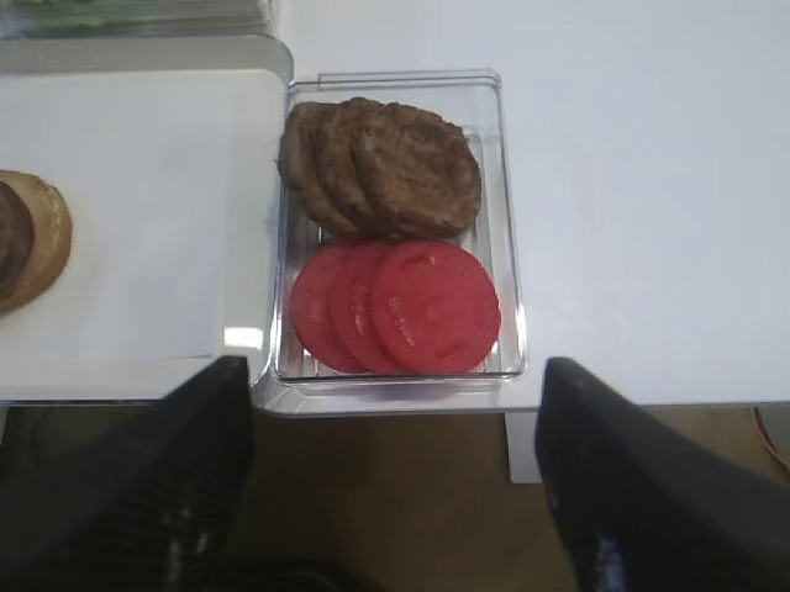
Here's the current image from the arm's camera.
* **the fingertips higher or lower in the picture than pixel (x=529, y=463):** higher
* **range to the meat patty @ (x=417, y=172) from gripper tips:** 10 inches
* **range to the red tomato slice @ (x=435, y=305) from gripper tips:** 9 inches
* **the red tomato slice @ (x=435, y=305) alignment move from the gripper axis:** 1 inch to the right, 3 inches down
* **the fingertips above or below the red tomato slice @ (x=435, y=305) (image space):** below
